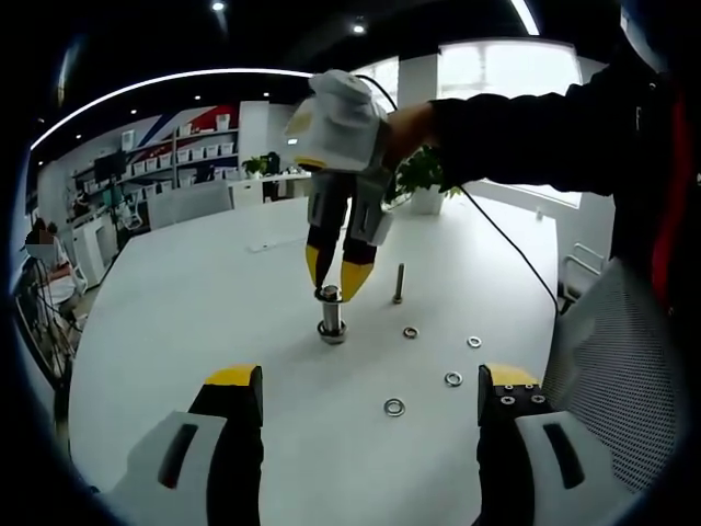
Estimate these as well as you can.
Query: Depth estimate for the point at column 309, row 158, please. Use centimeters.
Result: 14 cm.
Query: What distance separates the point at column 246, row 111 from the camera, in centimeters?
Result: 374 cm.
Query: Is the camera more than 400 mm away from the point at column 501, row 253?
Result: Yes.
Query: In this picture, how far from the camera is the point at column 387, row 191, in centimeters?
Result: 19 cm.
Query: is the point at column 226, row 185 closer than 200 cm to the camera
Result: Yes.
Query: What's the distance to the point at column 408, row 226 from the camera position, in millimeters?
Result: 730 mm.
